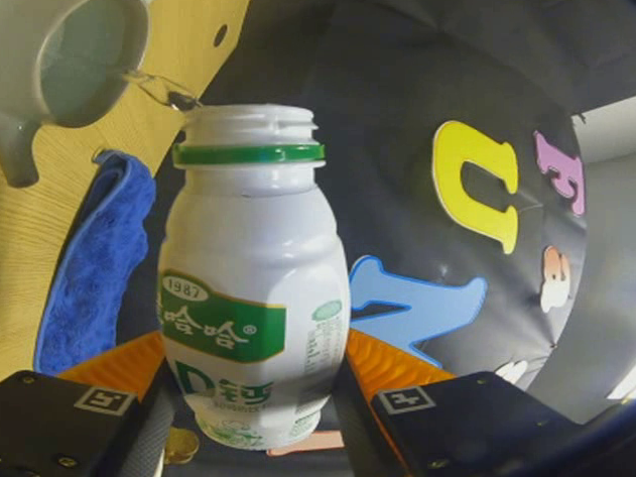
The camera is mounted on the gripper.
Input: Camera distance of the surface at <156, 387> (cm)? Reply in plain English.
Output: Looks like 8.0 centimetres.
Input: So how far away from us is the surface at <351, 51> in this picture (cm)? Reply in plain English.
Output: 47.7 centimetres from the camera.
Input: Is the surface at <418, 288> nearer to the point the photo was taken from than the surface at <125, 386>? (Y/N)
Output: N
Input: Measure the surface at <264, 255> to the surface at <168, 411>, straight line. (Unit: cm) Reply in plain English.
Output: My estimate is 8.4 centimetres.
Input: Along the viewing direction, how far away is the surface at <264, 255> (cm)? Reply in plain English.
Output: 7.4 centimetres, roughly.
